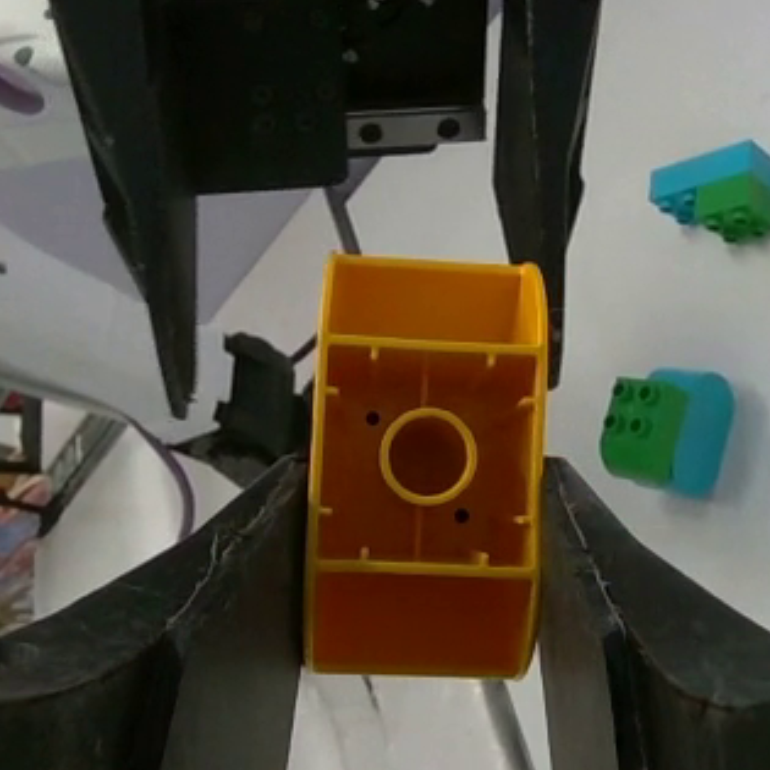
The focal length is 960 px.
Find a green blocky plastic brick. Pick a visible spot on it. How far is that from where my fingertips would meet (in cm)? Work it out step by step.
Where the fingertips would meet: at (425, 476), depth ~ 14.9 cm
Green blocky plastic brick: at (644, 421), depth ~ 45.1 cm
Ahead = object depth - fingertip depth = 45.1 - 14.9 = 30.2 cm
Right of the fingertips ~ 9.2 cm
Down from the fingertips ~ 1.2 cm
Total distance = sqrt(ahead**2 + right**2 + down**2) = sqrt(30.2**2 + 9.2**2 + 1.2**2) = 31.6 cm
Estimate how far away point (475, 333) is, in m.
0.147
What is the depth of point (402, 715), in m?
0.590
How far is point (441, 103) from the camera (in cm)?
23.9
